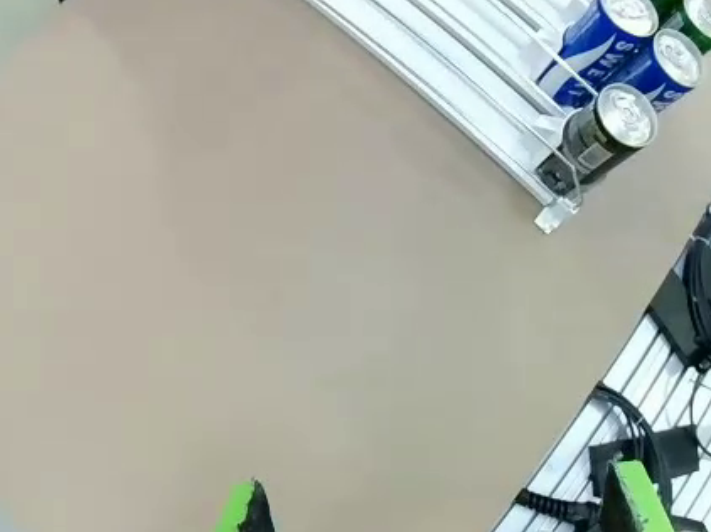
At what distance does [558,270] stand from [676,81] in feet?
0.627

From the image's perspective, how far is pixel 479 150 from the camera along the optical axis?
520 millimetres

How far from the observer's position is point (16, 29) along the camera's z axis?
1378mm

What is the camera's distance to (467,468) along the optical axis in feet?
1.517

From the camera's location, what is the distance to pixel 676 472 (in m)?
0.624

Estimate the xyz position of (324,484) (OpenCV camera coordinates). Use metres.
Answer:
(-0.025, 0.165, 0.444)

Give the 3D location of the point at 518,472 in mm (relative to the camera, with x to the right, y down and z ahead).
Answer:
(132, 168, 468)

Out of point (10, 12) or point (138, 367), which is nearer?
point (138, 367)

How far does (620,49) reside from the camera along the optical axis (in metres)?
0.429

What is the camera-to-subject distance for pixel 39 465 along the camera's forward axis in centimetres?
41.3

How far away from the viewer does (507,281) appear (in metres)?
0.500

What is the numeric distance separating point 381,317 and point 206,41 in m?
0.283

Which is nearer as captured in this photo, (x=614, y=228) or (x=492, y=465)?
(x=492, y=465)

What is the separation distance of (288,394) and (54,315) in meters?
0.196

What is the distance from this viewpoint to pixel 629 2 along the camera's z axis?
41.4 centimetres

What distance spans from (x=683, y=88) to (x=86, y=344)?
0.497 m

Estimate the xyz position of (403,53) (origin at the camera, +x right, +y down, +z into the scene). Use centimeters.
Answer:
(4.1, -19.0, 52.2)

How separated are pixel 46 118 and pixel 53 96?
0.021 metres

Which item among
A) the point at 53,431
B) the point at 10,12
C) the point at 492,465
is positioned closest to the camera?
the point at 53,431

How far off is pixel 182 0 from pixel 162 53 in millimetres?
58

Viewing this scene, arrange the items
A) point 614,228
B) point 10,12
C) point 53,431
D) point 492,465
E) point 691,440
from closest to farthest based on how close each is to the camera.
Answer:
1. point 53,431
2. point 492,465
3. point 614,228
4. point 691,440
5. point 10,12

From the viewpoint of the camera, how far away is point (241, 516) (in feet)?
0.415

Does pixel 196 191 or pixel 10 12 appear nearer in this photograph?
pixel 196 191
